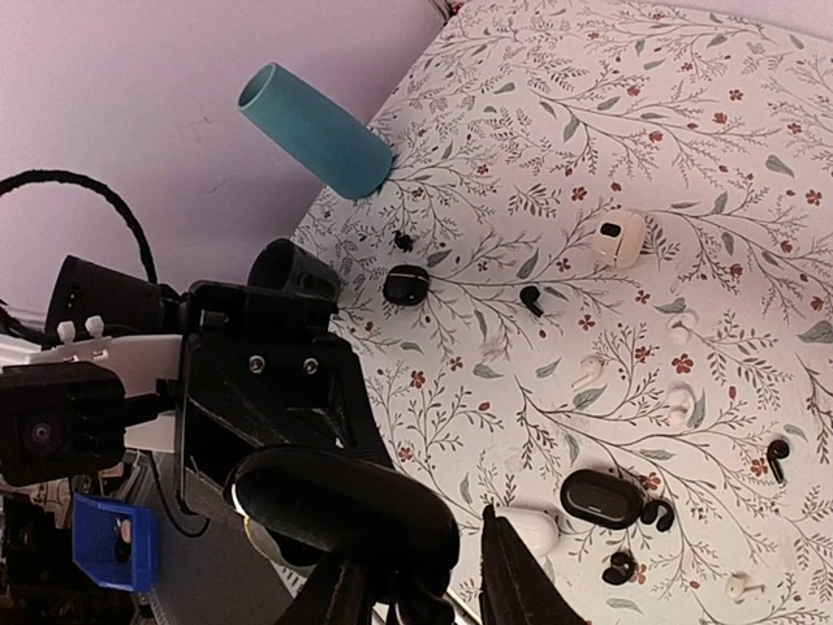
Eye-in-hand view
If this photo were rotated 180 degrees, which side would the black charging case @ column 596, row 498 be on, left or right? left
Rotating the image by a half turn, which half holds the earbud @ column 622, row 565, left or right? left
